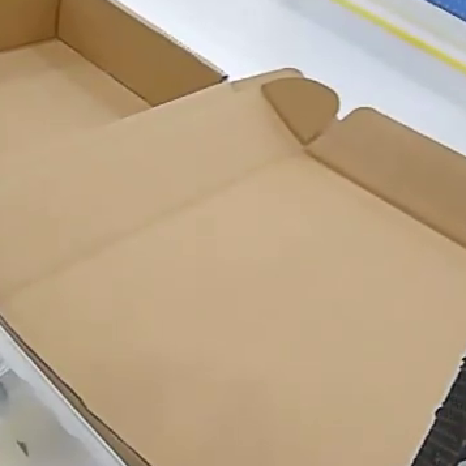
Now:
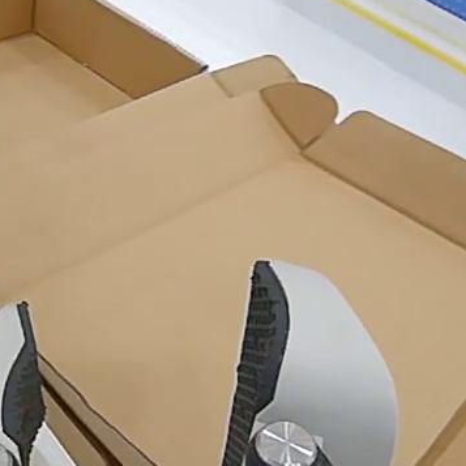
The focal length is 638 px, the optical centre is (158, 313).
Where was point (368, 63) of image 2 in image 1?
[367, 61]
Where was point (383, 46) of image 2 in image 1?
[383, 46]
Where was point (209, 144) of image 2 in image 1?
[211, 145]
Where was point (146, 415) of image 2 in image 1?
[150, 416]
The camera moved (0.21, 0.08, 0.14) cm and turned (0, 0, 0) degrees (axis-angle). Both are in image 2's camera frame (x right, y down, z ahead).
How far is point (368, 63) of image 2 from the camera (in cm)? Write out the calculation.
Same point in image 1: (367, 61)
Lens distortion: too large to triangulate
Depth by eye: about 223.3 cm
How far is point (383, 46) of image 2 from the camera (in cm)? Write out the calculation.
Same point in image 1: (383, 46)
Lens distortion: too large to triangulate
Depth by eye: about 233.6 cm
